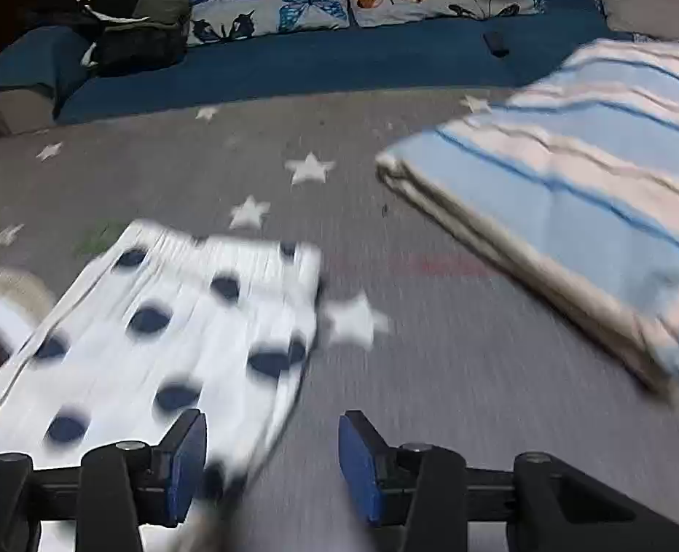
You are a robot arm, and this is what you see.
Where along the depth axis is the surface at <60, 82>, counting from the camera? [centimetres] The camera is 123.6 cm from the surface at <60, 82>.
For this image, is the surface at <439, 170> less than 22 cm away from the camera? no
Estimate, in the real 3D scene, the distance from the surface at <391, 359> to the surface at <315, 336>. [centimetres] I get 3.6 cm.
The surface at <492, 129> vs the surface at <561, 208>, which is nearer the lens? The surface at <561, 208> is nearer.
How long would a straight line from the surface at <492, 129> to the surface at <466, 39> be? [centimetres] Looks like 120.5 cm.
Please estimate how far the surface at <60, 82> lies from the surface at <561, 208>. [centimetres] My estimate is 139.4 cm.
camera to the surface at <391, 359> distance pls
[centimetres] Somewhere near 22.4 cm.
